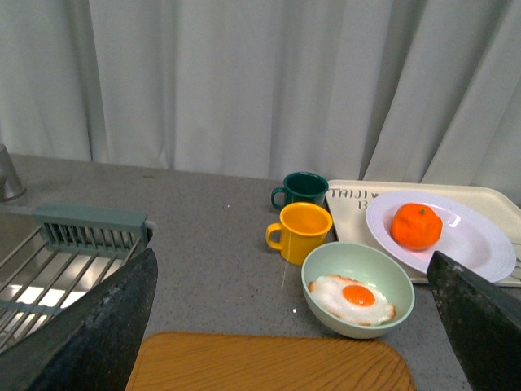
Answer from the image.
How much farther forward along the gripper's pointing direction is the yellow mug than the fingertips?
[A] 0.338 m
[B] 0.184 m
[A] 0.338 m
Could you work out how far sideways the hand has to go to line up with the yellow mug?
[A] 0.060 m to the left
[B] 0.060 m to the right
[B] 0.060 m to the right
